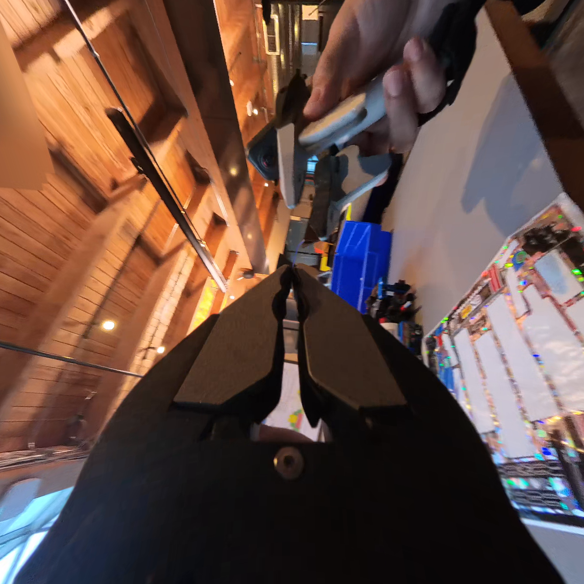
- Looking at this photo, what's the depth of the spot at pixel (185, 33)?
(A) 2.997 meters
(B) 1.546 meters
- A
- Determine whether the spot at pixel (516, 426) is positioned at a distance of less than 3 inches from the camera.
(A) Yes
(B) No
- B
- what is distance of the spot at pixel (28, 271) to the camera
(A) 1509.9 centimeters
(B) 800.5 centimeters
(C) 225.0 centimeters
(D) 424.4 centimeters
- C
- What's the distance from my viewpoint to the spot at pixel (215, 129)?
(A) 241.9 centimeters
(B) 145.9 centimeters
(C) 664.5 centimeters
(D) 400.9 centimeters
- D
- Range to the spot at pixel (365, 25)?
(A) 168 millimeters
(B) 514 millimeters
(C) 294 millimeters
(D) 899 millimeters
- A
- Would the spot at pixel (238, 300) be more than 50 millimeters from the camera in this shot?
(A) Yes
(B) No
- A
